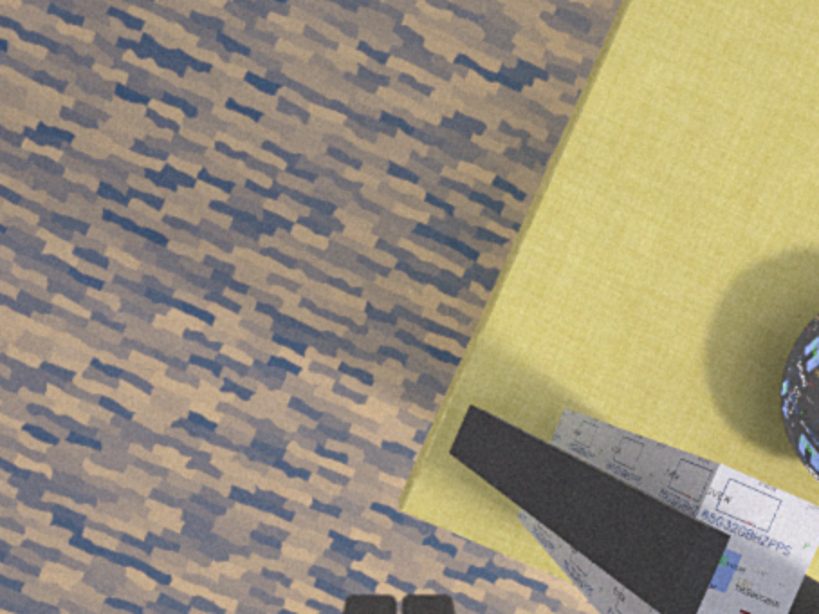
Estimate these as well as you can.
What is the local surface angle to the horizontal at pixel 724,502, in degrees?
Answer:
0
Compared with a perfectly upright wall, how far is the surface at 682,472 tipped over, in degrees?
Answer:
0
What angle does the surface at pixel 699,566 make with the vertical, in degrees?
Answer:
75
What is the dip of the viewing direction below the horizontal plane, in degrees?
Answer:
85
